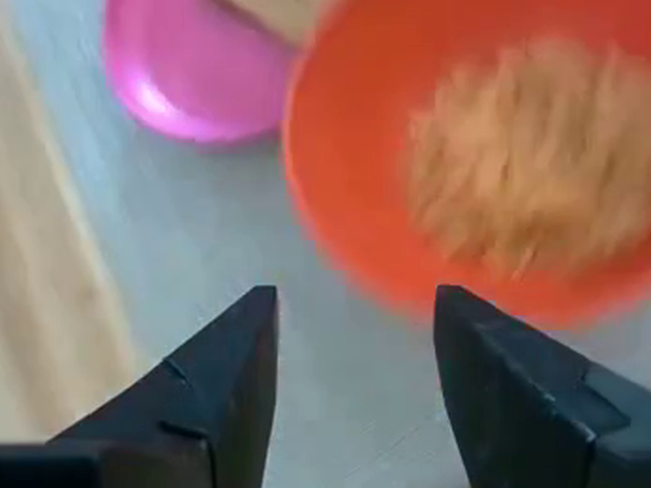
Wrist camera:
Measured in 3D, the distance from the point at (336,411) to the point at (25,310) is 214 millimetres.
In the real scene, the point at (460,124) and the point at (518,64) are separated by 33 millimetres, point to point.
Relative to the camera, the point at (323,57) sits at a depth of 226 millimetres.
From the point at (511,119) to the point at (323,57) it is 75 millimetres.
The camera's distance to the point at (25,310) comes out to 364 millimetres.
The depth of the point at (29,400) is 348 millimetres.
